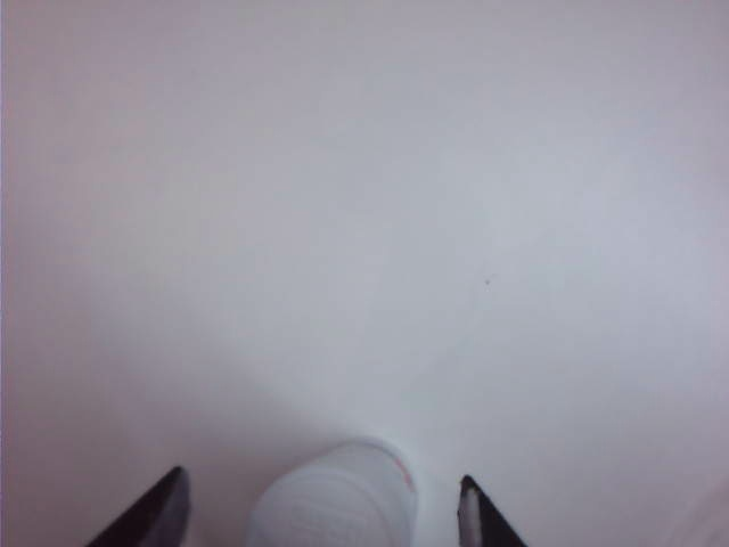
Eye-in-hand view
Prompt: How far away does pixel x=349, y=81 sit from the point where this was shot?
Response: ~0.189 metres

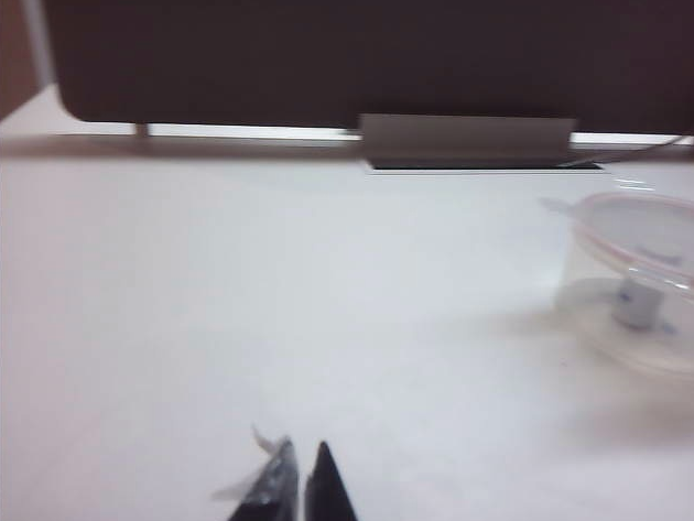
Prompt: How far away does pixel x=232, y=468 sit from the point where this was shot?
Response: ~0.266 metres

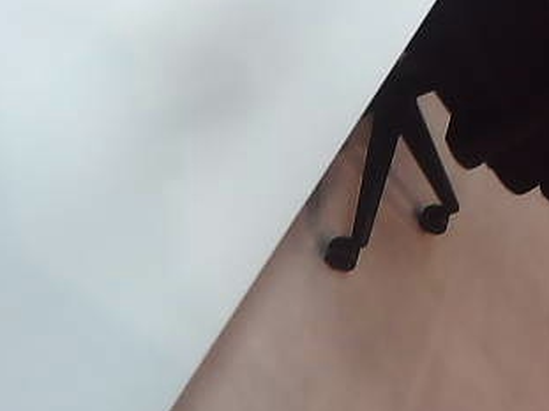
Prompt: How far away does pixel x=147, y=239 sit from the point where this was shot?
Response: ~0.293 metres

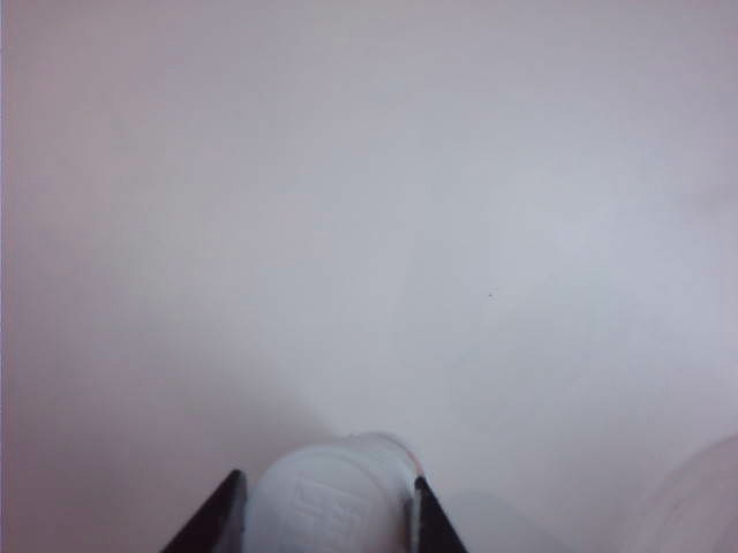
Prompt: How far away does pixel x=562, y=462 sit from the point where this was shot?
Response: ~0.181 metres

